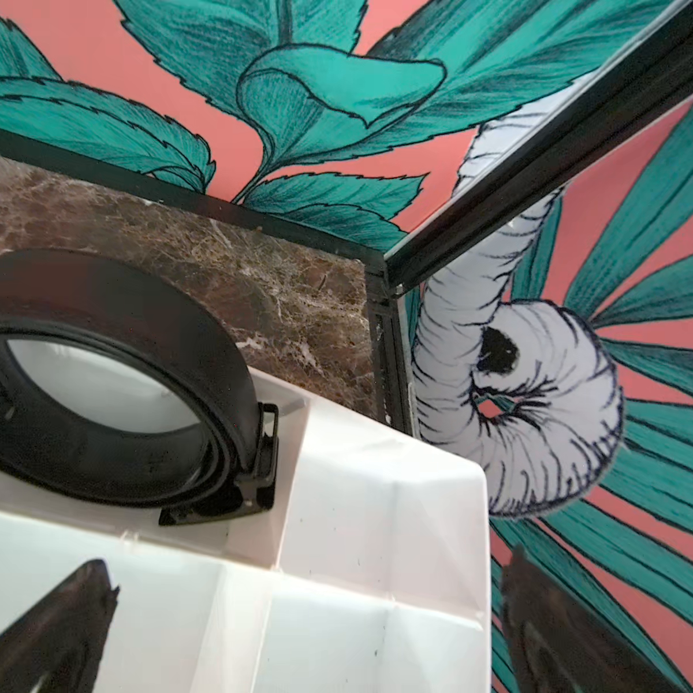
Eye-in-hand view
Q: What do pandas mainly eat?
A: Mostly bamboo
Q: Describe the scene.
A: A white tray with compartments sits beside a brown marbled surface, with a rolled-up dark strap that looks like a belt in one compartment. Around it are panels printed with green leaves and a pale, ringed trunk-like shape on a pink background. Dark gripper fingers show at the bottom corners.
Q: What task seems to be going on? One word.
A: Organizing
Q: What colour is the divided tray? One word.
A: White
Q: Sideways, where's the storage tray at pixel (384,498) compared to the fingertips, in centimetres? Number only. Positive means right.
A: 5.3
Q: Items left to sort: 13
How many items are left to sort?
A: 13 items
